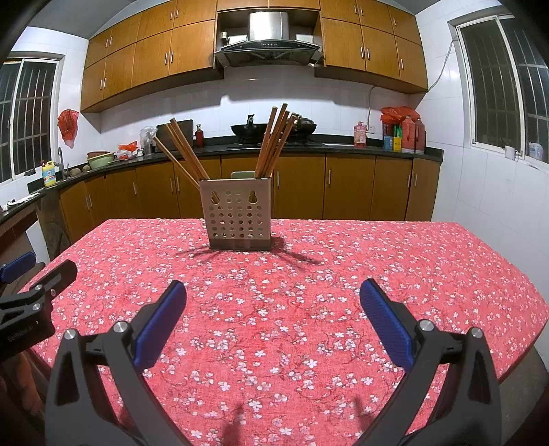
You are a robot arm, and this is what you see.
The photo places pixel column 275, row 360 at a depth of 0.19 m.
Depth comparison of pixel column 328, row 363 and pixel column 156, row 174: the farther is pixel column 156, row 174.
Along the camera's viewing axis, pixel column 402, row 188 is 1.54 m out.
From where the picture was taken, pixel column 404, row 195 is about 1.56 m away.
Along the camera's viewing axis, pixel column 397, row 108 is 1.68 m out.
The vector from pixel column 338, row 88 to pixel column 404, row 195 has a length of 1.21 m.
